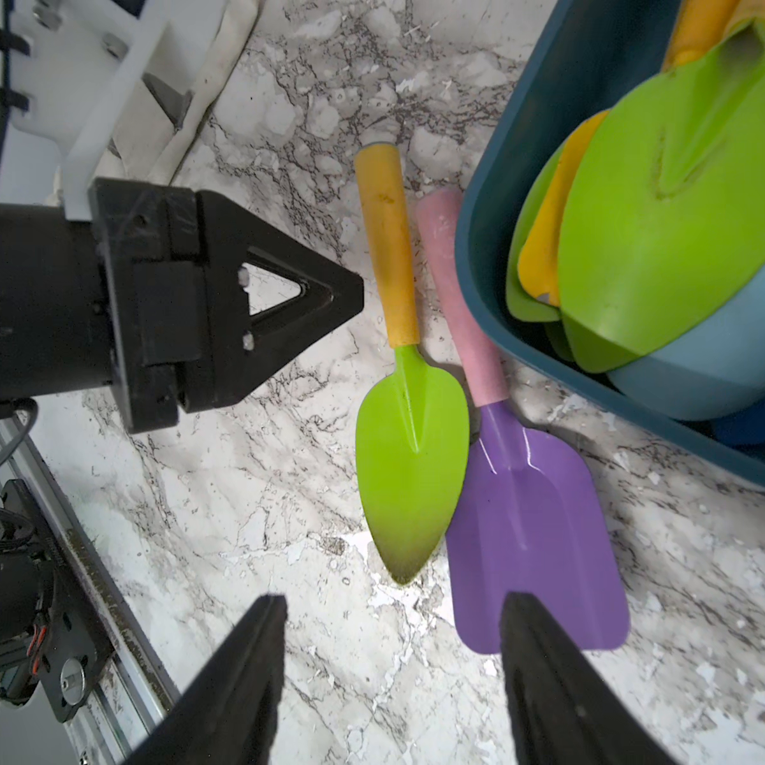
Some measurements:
<question>Between the claim that the purple shovel @ (528,524) is further left than the green shovel @ (410,456) and the claim that the green shovel @ (410,456) is further left than the purple shovel @ (528,524), which is mistaken, the first claim or the second claim? Format: JSON</question>
<answer>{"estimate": "the first claim"}</answer>
<question>Which half, top or bottom, does the purple shovel @ (528,524) occupy after the frame is given a three-quarter turn anticlockwise? Format: JSON</question>
<answer>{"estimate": "bottom"}</answer>
